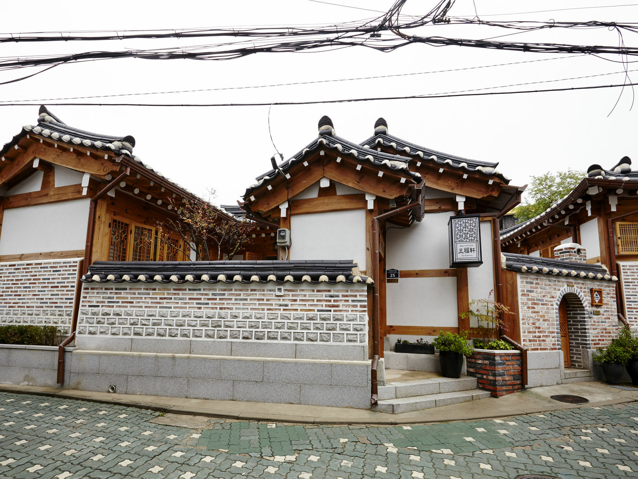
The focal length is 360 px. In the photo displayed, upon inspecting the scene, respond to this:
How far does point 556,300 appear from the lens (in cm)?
809

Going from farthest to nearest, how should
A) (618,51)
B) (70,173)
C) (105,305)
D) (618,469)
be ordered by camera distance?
(70,173) → (105,305) → (618,51) → (618,469)

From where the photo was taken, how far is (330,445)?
4.27m

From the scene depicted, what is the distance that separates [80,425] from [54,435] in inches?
13.9

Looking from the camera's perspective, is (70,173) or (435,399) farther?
(70,173)

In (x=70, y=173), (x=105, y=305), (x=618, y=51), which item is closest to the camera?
(x=618, y=51)

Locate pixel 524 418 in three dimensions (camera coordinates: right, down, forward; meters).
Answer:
(3.14, 2.74, 5.60)

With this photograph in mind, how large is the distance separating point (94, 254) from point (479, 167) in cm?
808

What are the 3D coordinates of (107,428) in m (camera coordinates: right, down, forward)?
(-2.74, 2.44, 4.61)

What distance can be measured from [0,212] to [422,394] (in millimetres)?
9778

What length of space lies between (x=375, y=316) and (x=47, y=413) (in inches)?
200

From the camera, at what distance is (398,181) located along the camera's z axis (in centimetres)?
659

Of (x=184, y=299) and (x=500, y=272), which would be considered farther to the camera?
(x=500, y=272)

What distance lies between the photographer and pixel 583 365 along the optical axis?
8.52 meters

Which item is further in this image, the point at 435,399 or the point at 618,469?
the point at 435,399

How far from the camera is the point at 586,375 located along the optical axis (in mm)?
8303

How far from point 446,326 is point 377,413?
341cm

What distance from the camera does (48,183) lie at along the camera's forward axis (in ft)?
25.4

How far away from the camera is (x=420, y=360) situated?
24.7ft

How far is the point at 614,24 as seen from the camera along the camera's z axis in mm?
5159

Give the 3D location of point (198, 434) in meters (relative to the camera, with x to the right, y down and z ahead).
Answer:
(-1.51, 2.45, 4.49)

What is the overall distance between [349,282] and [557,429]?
3525 millimetres

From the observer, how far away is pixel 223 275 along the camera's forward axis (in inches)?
229
